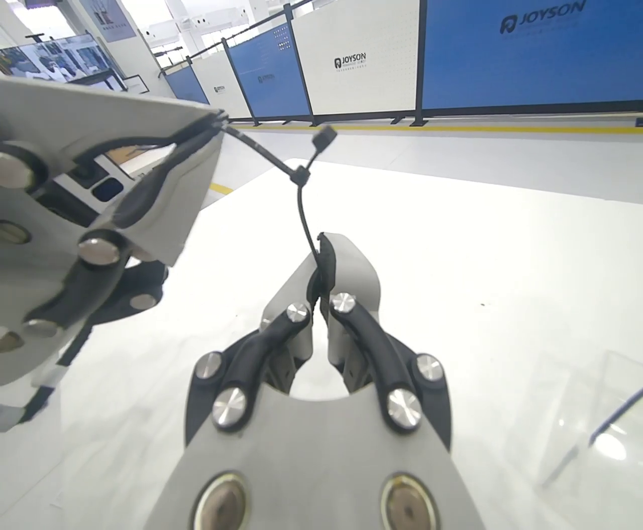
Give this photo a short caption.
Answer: Robot grippers handling a black tie over a white surface
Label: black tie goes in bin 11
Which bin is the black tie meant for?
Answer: The black tie is meant for bin 11.
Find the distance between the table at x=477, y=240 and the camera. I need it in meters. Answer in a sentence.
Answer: In camera coordinates, the table at x=477, y=240 has a depth of 0.283m.
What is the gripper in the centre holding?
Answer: A thin black cable or tie
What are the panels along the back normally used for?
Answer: Dividing off an area
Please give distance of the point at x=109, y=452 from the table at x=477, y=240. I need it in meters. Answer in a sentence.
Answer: The point at x=109, y=452 and the table at x=477, y=240 are 0.449m apart.
